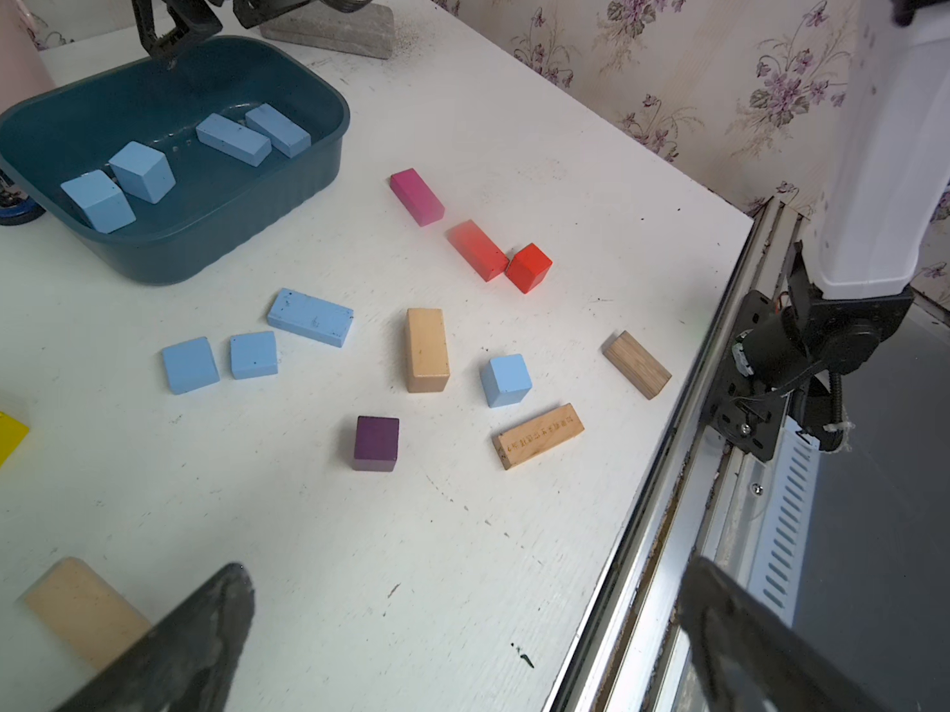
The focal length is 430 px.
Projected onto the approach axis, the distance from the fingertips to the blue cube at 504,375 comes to 23.7 cm.
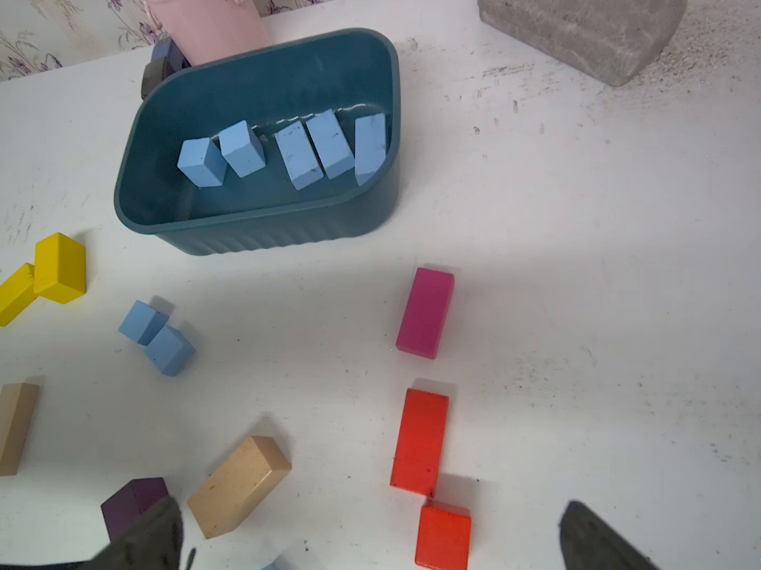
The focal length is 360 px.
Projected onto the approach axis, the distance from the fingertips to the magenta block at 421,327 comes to 16.9 cm.
